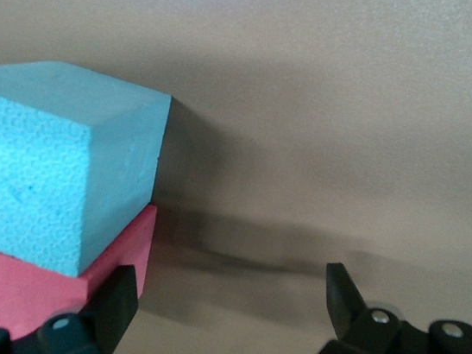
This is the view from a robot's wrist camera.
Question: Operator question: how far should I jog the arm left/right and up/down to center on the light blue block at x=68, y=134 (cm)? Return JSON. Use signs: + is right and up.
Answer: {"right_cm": -4.5, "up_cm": 7.1}

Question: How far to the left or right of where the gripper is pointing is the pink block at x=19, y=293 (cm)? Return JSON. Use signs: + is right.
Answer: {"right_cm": -7.6}

